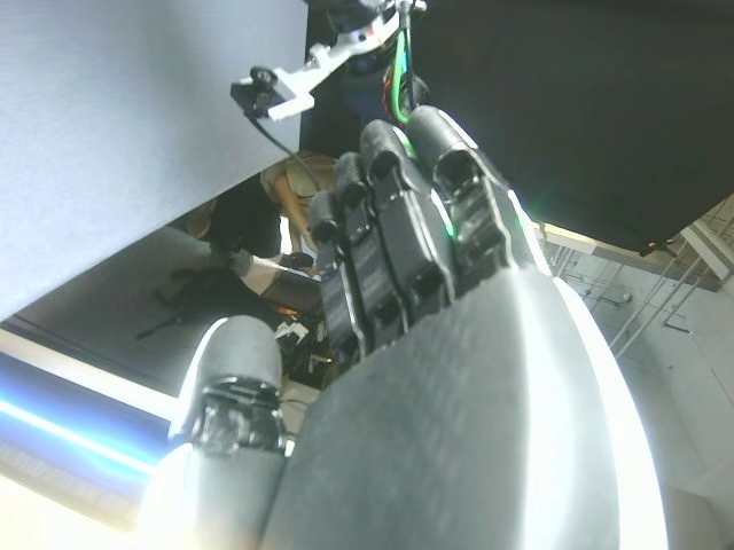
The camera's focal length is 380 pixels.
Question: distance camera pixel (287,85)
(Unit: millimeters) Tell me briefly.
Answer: Relative to the camera, pixel (287,85) sits at a depth of 330 millimetres.

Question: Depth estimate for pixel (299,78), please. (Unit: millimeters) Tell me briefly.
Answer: Pixel (299,78) is at a depth of 331 millimetres.

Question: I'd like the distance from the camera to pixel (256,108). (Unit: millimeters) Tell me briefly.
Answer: In this image, the depth of pixel (256,108) is roughly 338 millimetres.

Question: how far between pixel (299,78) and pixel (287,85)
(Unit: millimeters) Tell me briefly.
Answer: Taking depth into account, pixel (299,78) and pixel (287,85) are 13 millimetres apart.

